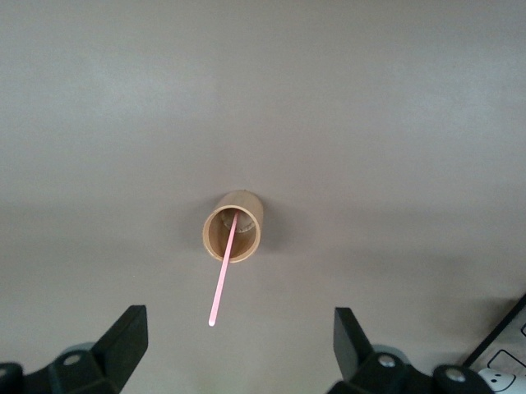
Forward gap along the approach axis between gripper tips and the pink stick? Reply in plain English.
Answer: To be level with the pink stick, the gripper must still advance 32.6 cm.
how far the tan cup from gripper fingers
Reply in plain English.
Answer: Measured at the fingertips, my distance to the tan cup is 34.5 cm.
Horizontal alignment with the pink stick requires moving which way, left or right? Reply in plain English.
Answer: From the hand's current position, the pink stick is to the left.
